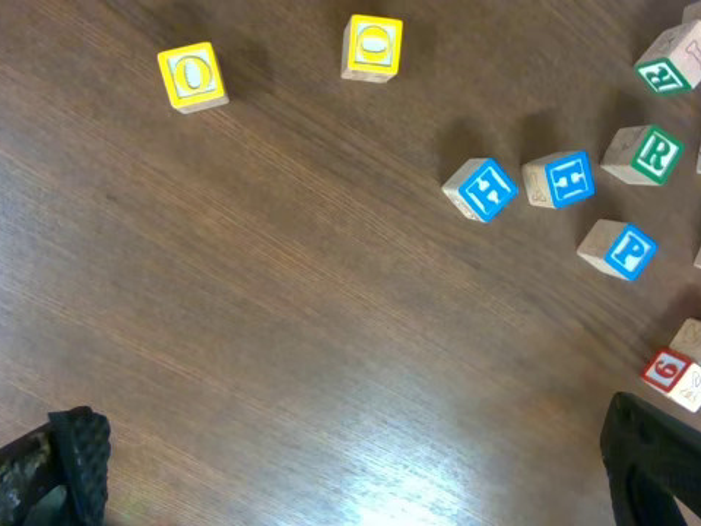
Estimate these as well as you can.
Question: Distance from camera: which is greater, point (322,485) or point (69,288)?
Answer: I think point (322,485).

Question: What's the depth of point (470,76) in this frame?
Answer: That's 12.4 inches.

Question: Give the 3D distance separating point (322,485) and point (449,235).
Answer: ~8.2 inches

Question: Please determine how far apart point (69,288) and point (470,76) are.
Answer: Around 11.7 inches, point to point.

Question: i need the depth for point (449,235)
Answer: I'd say 13.2 inches.

